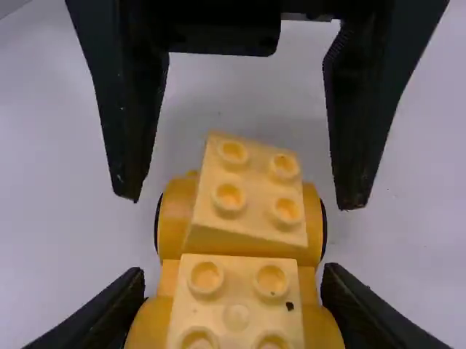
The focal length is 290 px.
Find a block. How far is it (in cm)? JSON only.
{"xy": [235, 302], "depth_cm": 7.0}
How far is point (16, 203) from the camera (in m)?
0.14
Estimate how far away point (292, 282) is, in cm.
7.4
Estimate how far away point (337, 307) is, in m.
0.06
